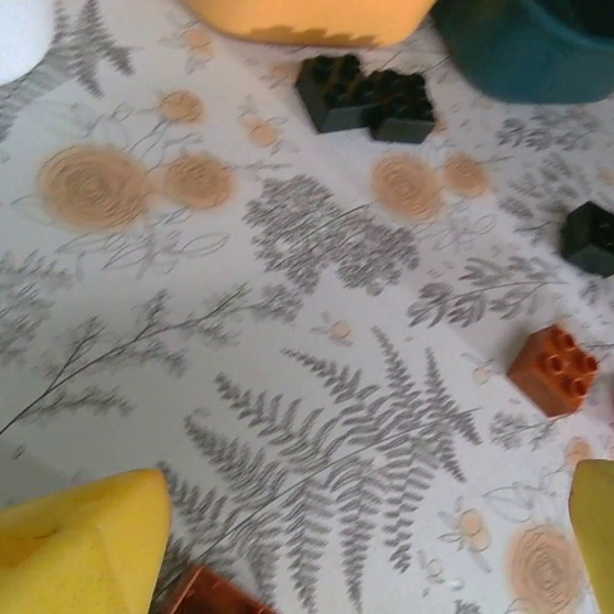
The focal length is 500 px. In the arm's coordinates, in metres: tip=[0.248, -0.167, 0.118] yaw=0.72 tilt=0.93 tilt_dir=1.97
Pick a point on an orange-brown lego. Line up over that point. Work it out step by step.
Orange-brown lego: pixel (209, 595)
Going straight down, the gripper lands at: (258, 508)
Gap right in the picture: about -0.017 m
Gap up in the picture: about -0.026 m
Picture right, in the arm's axes = (cos(yaw), sin(yaw)) = (cos(0.72), sin(0.72)) = (0.752, 0.659)
Picture up, in the arm's axes = (-sin(yaw), cos(yaw)) = (-0.659, 0.752)
Move = gap right * picture right + gap up * picture up = -0.017 * (0.752, 0.659) + (-0.026) * (-0.659, 0.752) = (0.004, -0.031) m
Target = tip + move = (0.248, -0.167) + (0.004, -0.031) = (0.252, -0.198) m
Distance to move = sqrt(0.004^2 + (-0.031)^2) = 0.031 m
Lined up before moving (within 0.02 m)? 0.031 >= 0.02, so no
